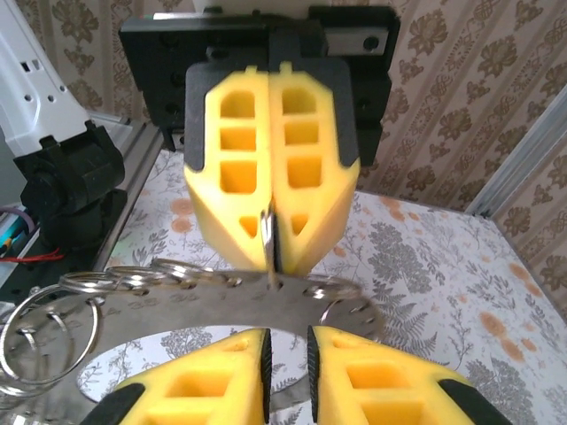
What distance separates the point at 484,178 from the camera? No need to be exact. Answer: 78 centimetres
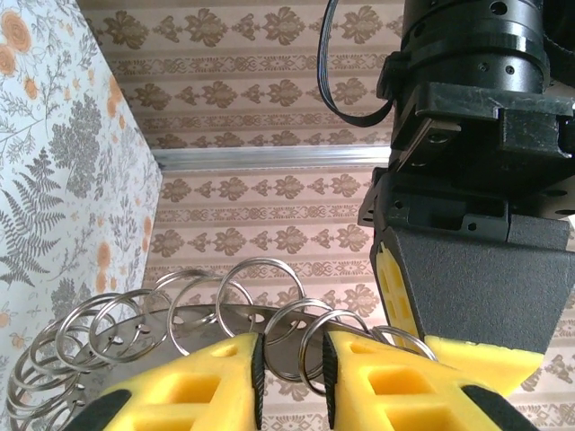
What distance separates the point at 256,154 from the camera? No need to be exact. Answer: 86 centimetres
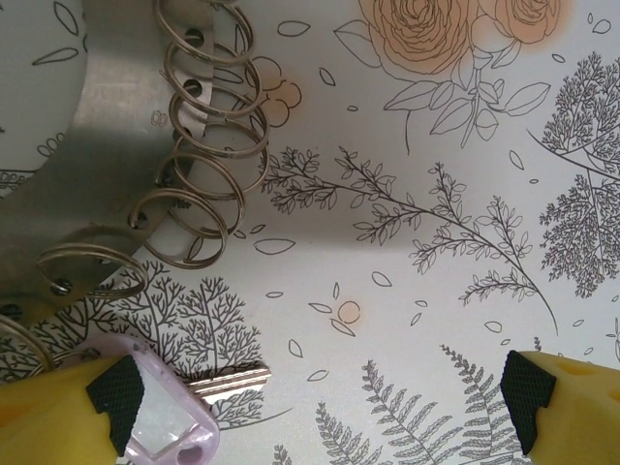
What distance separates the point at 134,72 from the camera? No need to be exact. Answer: 9 centimetres
